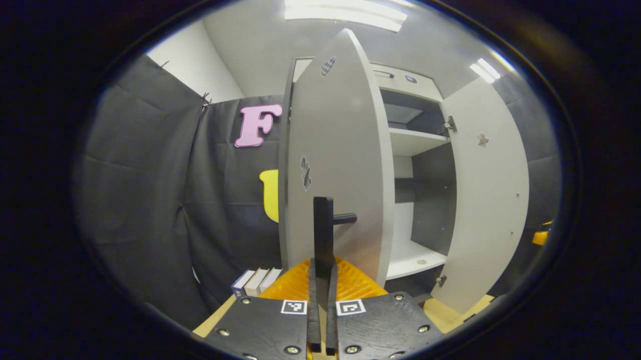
The range from the camera to the surface at [405, 241] is 605 millimeters.
Measured from the camera, the closer of the surface at [427, 90] and the surface at [397, 170] is the surface at [427, 90].
The range from the camera to the surface at [278, 130] is 881 millimeters.
Relative to the camera, the surface at [414, 287] is deeper than the surface at [289, 108] by 99 millimeters.
A straight line from the surface at [414, 287] to the surface at [397, 170] would be 593 millimeters long.
Judging by eye, the grey shoe cabinet at pixel [408, 82] is 348 millimeters from the camera.
In this image, the depth of the surface at [408, 126] is roughly 617 millimeters.
